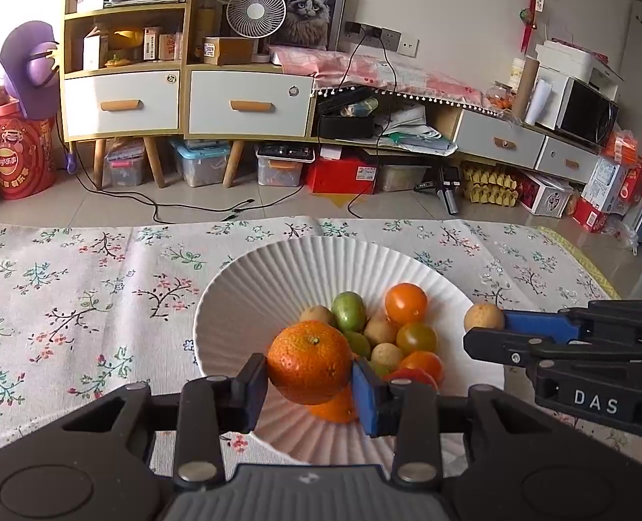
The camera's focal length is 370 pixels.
* **point (71, 295) depth from viewpoint:** 263 millimetres.
* **lens-to-point (344, 308) distance:** 266 millimetres.
* **larger camera distance point (207, 456) or point (576, 256):** Point (576, 256).
* **more remote of point (29, 412) and point (66, 438):** Point (29, 412).
* **Euclidean distance point (576, 256) to point (29, 412):** 695 millimetres.
